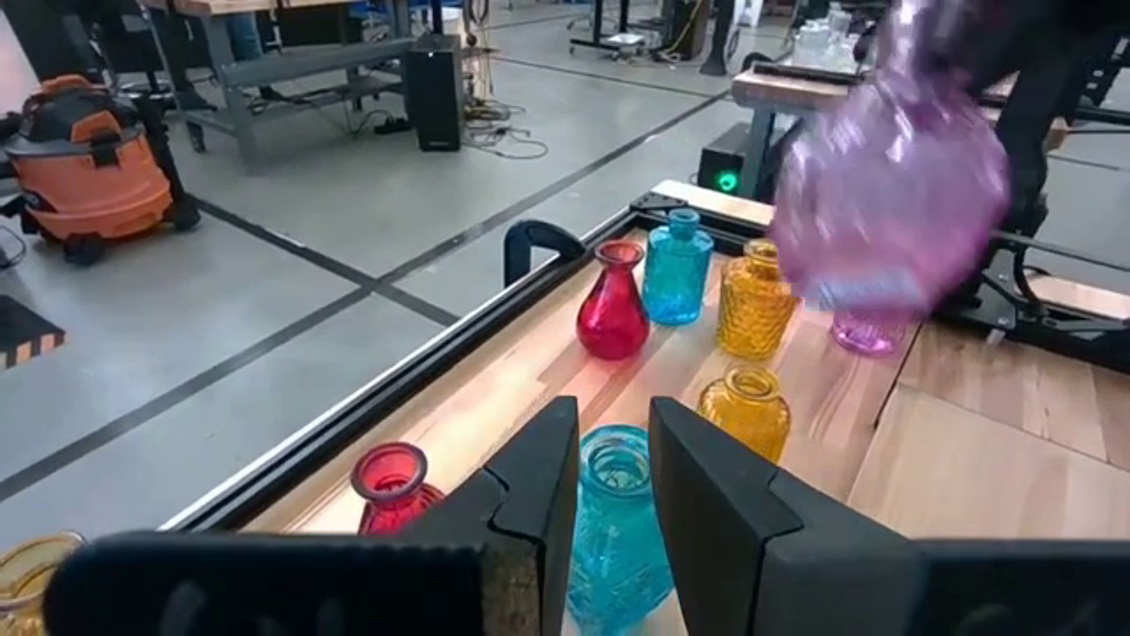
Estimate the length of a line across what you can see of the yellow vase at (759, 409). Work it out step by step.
Physical span ≈ 5.4 cm
Opposite edges: (717, 380), (788, 429)
Span in the image = √((788 - 717)² + (429 - 380)²) = 86 px
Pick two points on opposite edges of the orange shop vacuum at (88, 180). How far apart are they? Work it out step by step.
Physical span ≈ 64.8 cm
Opposite edges: (53, 79), (110, 241)
Span in the image = √((110 - 53)² + (241 - 79)²) = 172 px
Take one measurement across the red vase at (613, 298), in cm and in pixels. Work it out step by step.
Physical span ≈ 10.8 cm
Opposite edges: (613, 241), (613, 359)
Span in the image = 359 - 241 = 118 px
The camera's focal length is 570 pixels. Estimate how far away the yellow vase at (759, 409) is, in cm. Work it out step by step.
Distance = focal length · physical span / span in the image = 570 · 5.4 / 86 = 35.8 cm
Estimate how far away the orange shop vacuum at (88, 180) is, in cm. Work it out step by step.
Distance = focal length · physical span / span in the image = 570 · 64.8 / 172 = 214.7 cm
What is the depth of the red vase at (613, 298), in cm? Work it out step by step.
Distance = focal length · physical span / span in the image = 570 · 10.8 / 118 = 52.2 cm
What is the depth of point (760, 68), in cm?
166.3
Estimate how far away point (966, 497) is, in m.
0.358
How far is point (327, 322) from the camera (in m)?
2.022
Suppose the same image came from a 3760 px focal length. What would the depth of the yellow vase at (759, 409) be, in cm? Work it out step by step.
Distance = focal length · physical span / span in the image = 3760 · 5.4 / 86 = 236.1 cm
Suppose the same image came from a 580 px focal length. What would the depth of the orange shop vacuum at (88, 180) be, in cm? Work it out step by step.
Distance = focal length · physical span / span in the image = 580 · 64.8 / 172 = 218.5 cm
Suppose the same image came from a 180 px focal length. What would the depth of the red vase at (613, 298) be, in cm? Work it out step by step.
Distance = focal length · physical span / span in the image = 180 · 10.8 / 118 = 16.5 cm
